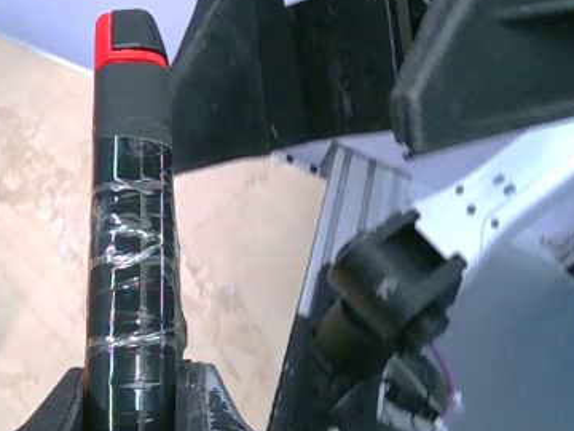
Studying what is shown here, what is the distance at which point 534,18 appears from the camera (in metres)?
0.156

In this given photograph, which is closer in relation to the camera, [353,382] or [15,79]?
[353,382]

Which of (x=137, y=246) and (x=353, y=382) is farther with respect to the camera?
(x=353, y=382)

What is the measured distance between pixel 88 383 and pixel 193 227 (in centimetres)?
52.9

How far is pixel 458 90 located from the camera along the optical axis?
136 mm

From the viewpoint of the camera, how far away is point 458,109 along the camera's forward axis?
0.136m

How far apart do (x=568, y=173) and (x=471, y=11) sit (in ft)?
1.318

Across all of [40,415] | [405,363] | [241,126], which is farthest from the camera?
[405,363]

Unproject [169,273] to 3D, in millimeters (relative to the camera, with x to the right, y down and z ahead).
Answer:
(-23, 11, 131)

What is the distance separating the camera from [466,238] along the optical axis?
0.498m

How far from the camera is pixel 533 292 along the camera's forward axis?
767mm

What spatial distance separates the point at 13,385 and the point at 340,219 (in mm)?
387

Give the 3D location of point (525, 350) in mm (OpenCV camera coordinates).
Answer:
(228, 133, 699)

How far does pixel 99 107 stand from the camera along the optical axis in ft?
0.467

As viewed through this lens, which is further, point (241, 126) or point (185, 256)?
point (185, 256)

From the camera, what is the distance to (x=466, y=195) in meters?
0.511

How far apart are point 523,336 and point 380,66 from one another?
554 mm

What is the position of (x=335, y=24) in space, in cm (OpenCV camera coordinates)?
(1.4, -6.2, 23.3)

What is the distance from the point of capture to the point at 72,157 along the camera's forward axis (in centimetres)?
64.4

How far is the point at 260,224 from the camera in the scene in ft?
2.247

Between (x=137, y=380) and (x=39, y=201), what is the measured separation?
0.511 m

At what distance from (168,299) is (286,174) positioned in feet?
2.070

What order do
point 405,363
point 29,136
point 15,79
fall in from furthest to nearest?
point 15,79
point 29,136
point 405,363
